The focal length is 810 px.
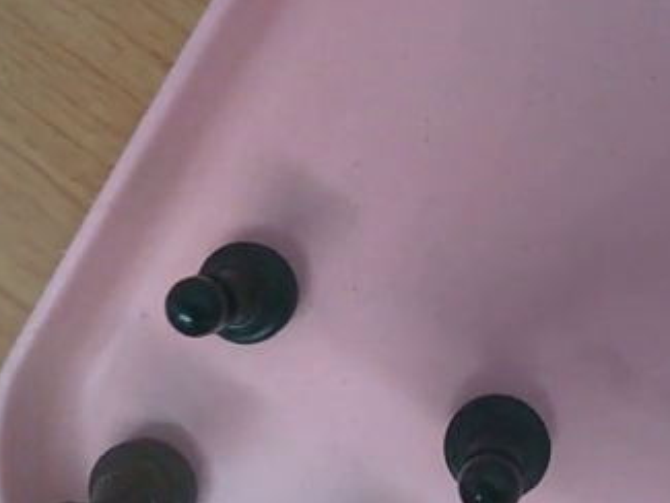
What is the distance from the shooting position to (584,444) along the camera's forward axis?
4.56 inches

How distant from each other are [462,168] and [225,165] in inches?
1.46

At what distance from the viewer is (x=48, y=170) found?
0.141m

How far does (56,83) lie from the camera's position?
0.140 meters

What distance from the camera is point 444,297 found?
12.1 centimetres

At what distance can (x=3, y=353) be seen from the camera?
0.480 feet

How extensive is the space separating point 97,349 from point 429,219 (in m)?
0.059

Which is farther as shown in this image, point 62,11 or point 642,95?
point 62,11

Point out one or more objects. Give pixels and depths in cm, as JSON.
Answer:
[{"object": "black pawn", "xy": [491, 452], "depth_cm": 10.3}]

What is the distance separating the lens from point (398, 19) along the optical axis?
12.1 cm

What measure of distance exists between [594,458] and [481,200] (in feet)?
0.138

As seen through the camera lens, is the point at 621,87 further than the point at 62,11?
No

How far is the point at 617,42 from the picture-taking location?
11.2 cm

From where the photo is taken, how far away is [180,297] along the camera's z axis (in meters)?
0.108

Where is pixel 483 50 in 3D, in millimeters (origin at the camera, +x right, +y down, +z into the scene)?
(22, -29, 117)

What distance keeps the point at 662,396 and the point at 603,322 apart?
0.014m

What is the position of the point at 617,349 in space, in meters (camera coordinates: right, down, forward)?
(0.041, 0.014, 0.114)
